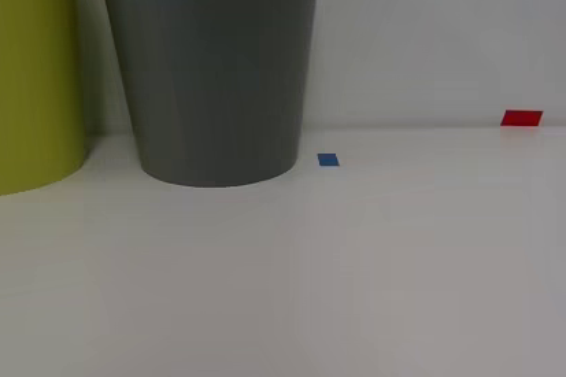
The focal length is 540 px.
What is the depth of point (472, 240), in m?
0.380
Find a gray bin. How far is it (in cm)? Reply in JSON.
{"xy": [210, 17], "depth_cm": 40.1}
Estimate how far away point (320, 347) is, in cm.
28.1
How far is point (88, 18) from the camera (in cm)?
56.8
